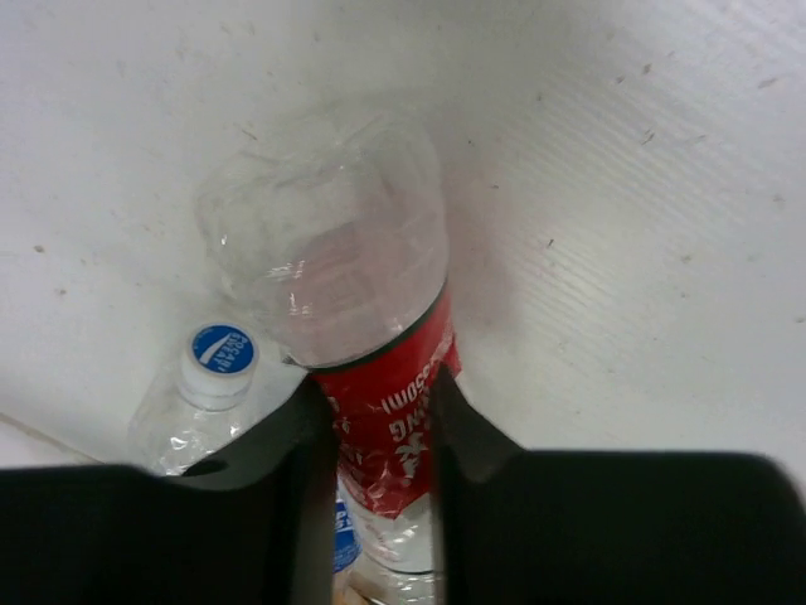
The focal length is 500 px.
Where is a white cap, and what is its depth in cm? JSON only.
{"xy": [219, 353], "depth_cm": 20.8}
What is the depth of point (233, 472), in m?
0.07
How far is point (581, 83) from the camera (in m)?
0.14
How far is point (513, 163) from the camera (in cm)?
16.3
